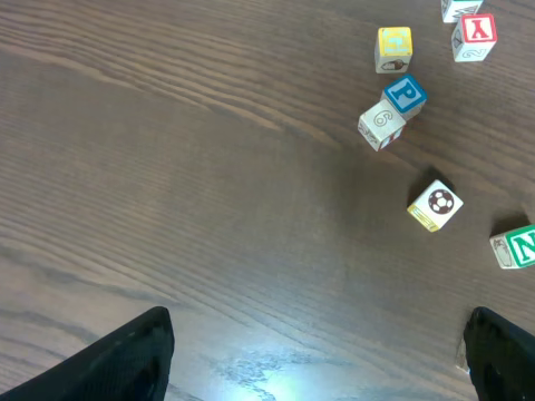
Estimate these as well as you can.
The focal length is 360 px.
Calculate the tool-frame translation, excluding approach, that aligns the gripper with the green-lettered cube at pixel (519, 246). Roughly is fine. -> right by 0.17 meters, down by 0.09 meters
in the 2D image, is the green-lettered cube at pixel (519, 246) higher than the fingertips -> yes
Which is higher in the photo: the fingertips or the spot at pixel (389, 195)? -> the spot at pixel (389, 195)
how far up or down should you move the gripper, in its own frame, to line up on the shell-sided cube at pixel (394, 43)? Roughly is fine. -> up by 0.06 meters
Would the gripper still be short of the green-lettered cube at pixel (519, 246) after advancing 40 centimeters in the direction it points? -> no
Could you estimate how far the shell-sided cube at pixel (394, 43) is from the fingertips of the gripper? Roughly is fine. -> approx. 0.31 meters
